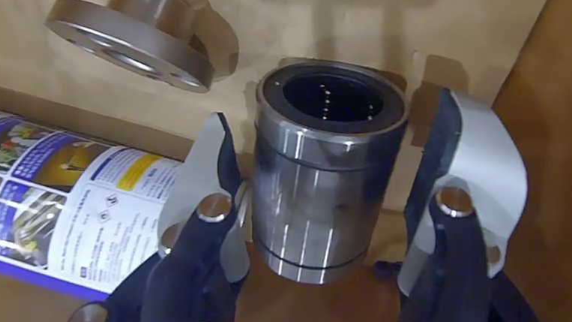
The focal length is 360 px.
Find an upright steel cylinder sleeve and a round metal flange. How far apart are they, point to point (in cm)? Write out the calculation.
Upright steel cylinder sleeve: at (324, 178), depth: about 10.6 cm
Round metal flange: at (141, 43), depth: about 10.8 cm
Difference across the image: about 6.9 cm
Depth difference = 10.8 - 10.6 = 0.2 cm
Straight-line distance = sqrt(difference across the image^2 + depth difference^2) = sqrt(6.9^2 + 0.2^2) = 6.9 cm
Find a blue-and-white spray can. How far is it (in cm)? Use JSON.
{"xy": [0, 194], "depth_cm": 12.5}
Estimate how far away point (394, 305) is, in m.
0.192
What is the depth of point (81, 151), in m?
0.144
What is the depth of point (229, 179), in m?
0.108
